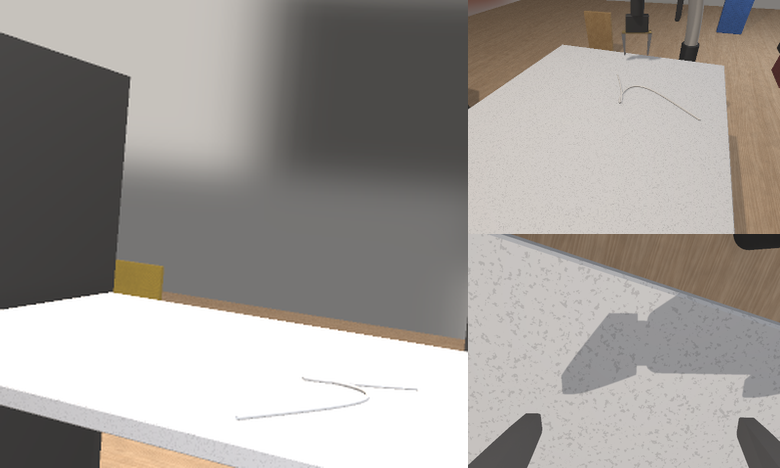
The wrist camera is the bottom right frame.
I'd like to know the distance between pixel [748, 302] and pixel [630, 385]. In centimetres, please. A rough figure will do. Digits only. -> 72
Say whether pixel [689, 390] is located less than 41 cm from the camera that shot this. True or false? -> true
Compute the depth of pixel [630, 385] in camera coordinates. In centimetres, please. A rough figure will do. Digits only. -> 17
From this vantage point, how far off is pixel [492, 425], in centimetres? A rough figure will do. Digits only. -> 18
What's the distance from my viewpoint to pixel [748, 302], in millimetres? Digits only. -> 778
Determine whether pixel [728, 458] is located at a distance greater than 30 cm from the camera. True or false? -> false
